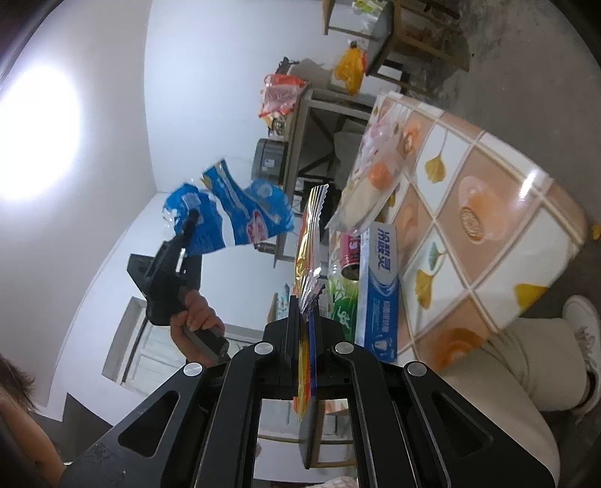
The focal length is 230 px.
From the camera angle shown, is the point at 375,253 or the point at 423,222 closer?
the point at 423,222

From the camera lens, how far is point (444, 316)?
0.182 metres

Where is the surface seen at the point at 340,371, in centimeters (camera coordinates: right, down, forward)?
(1.1, 4.2, 7.4)

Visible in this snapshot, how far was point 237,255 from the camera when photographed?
2358 mm

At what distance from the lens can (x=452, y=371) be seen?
151mm

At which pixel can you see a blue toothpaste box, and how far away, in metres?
(379, 285), 0.292 metres

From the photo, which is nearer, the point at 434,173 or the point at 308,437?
the point at 434,173

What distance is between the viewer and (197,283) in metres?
0.352

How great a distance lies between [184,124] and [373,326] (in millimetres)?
2808

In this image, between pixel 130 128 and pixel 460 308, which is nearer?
pixel 460 308

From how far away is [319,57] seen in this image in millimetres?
1577

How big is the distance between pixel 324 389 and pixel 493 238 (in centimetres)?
15.9

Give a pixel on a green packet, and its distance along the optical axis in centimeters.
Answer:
(340, 300), 40.8 centimeters

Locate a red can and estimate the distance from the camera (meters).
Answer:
(351, 255), 0.375 meters

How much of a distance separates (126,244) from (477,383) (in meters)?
3.215

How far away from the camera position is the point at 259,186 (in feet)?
1.026

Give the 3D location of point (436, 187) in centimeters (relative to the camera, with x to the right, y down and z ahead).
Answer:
(14.1, -7.2, 22.3)

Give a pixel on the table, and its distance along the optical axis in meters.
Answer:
(488,210), 0.141 meters

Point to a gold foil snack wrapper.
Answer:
(310, 240)

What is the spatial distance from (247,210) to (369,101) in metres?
1.684

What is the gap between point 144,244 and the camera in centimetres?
224.6

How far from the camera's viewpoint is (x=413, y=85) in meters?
1.156
